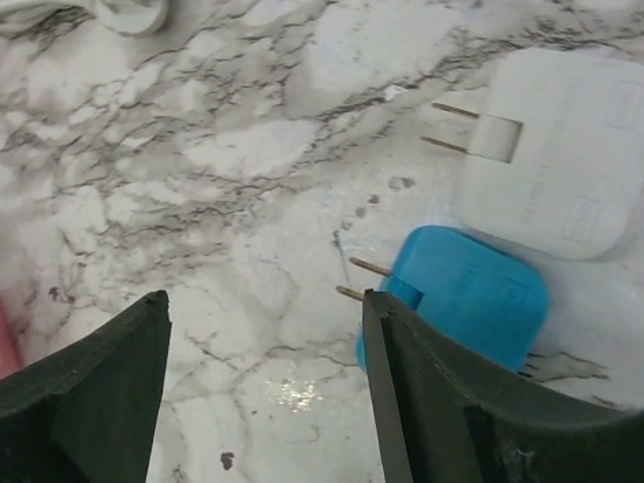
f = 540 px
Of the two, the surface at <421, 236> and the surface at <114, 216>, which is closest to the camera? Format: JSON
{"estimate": "surface at <421, 236>"}

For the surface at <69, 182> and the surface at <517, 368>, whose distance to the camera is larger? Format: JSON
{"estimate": "surface at <69, 182>"}

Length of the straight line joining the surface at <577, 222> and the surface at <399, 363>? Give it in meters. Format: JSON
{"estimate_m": 0.10}

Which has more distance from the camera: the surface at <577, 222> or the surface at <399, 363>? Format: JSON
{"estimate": "surface at <577, 222>"}

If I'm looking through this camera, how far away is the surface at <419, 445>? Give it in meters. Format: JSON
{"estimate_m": 0.09}

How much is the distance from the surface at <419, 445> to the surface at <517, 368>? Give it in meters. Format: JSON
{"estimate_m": 0.10}

